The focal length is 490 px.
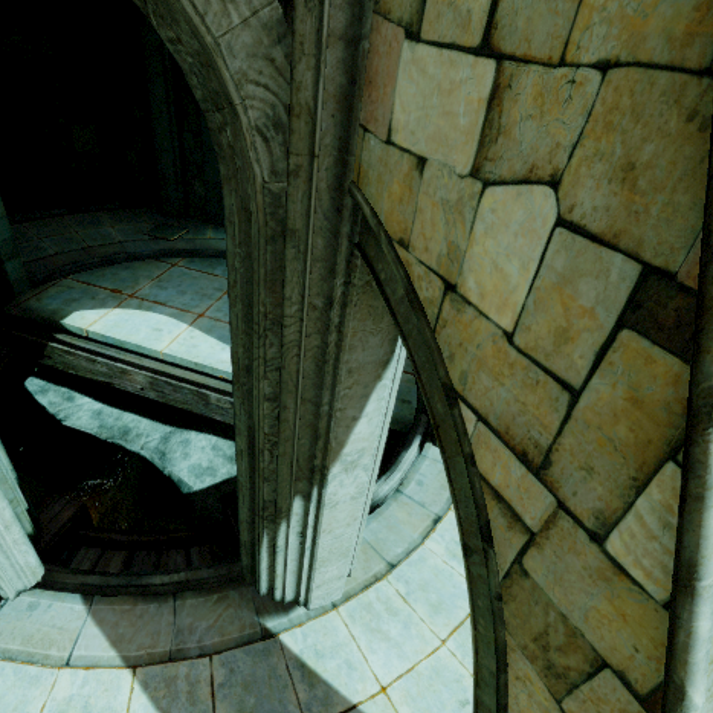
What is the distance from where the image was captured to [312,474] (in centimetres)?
391

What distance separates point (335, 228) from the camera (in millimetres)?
2741

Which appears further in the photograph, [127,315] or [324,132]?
[127,315]

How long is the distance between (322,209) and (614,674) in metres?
2.41

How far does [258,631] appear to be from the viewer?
16.2 ft

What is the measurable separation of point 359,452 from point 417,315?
6.18ft

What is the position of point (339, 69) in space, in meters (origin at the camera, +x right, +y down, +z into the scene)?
(-0.09, -1.30, 2.33)

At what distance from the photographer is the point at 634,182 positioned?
1339 millimetres

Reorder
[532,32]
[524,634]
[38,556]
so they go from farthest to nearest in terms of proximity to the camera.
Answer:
[38,556], [524,634], [532,32]

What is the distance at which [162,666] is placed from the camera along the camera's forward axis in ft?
14.9

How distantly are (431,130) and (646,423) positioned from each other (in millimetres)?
1321

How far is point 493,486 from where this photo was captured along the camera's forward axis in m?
2.03

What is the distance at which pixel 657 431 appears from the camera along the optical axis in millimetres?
1390

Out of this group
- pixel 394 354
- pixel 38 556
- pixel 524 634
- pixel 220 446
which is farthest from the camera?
pixel 220 446

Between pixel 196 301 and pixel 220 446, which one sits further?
pixel 196 301

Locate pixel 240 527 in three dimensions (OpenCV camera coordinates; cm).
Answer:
(-119, 175, 481)

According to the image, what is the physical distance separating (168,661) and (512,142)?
5.30 m

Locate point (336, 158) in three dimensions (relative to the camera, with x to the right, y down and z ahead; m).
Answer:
(-0.11, -0.99, 2.55)

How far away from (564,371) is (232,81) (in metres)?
1.97

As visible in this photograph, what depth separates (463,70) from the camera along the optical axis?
179 cm

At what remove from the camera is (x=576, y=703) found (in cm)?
183

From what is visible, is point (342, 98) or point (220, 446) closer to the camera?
point (342, 98)

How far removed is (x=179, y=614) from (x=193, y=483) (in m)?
4.24
